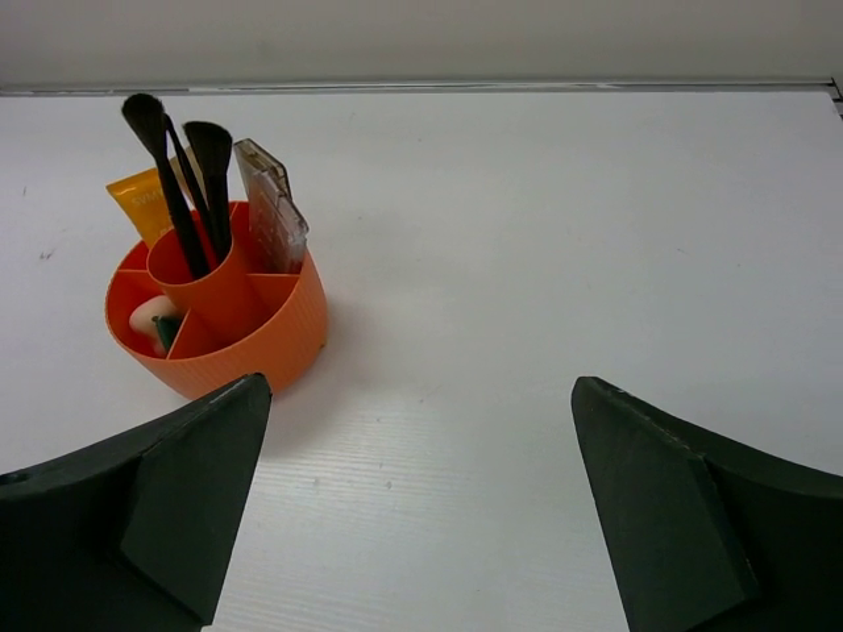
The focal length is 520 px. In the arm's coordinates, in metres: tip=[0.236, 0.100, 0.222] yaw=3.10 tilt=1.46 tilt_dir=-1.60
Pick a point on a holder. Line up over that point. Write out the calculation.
Holder: at (279, 339)
Spot straight below the gripper: (457, 544)
Gap right in the image ≈ -0.114 m
Gap up in the image ≈ 0.119 m
Image right, in the arm's axes = (cos(yaw), sin(yaw)) = (cos(3.10), sin(3.10)) = (-0.999, 0.042)
Image up, in the arm's axes = (-sin(yaw), cos(yaw)) = (-0.042, -0.999)
Move = gap right * image right + gap up * image up = -0.114 * (-0.999, 0.042) + 0.119 * (-0.042, -0.999) = (0.109, -0.124) m
Target = tip + move = (0.236, 0.100) + (0.109, -0.124) = (0.345, -0.024) m
Length of the move = sqrt(0.109^2 + (-0.124)^2) = 0.165 m
Lined up already (within 0.02 m)? 0.165 >= 0.02, so no
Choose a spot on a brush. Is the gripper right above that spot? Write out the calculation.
Brush: at (145, 115)
Spot straight below the gripper: (457, 544)
Gap right in the image ≈ -0.176 m
Gap up in the image ≈ 0.214 m
Image right, in the arm's axes = (cos(yaw), sin(yaw)) = (cos(3.10), sin(3.10)) = (-0.999, 0.042)
Image up, in the arm's axes = (-sin(yaw), cos(yaw)) = (-0.042, -0.999)
Move = gap right * image right + gap up * image up = -0.176 * (-0.999, 0.042) + 0.214 * (-0.042, -0.999) = (0.167, -0.221) m
Target = tip + move = (0.236, 0.100) + (0.167, -0.221) = (0.403, -0.121) m
Length of the move = sqrt(0.167^2 + (-0.221)^2) = 0.277 m
Lined up (within 0.02 m)? 0.277 >= 0.02, so no
